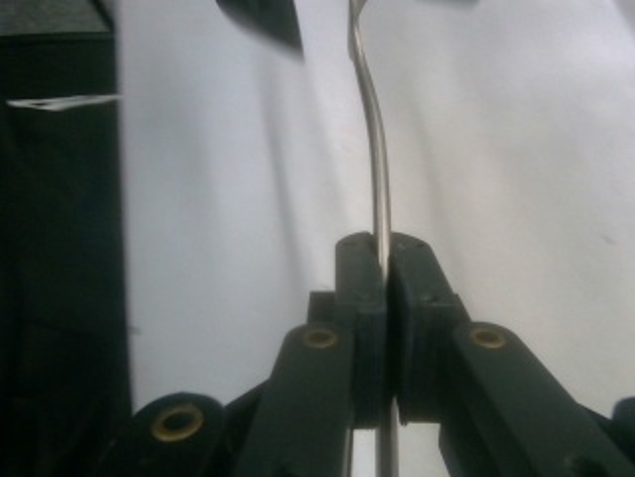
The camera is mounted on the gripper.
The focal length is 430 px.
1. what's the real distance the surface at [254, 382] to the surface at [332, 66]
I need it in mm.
137
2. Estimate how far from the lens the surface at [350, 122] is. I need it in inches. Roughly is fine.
7
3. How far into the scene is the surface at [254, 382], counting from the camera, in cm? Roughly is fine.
15
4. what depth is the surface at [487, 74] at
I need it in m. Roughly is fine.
0.19
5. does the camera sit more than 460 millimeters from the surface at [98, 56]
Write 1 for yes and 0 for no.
0
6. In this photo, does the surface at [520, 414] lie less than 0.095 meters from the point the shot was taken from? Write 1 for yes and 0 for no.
1
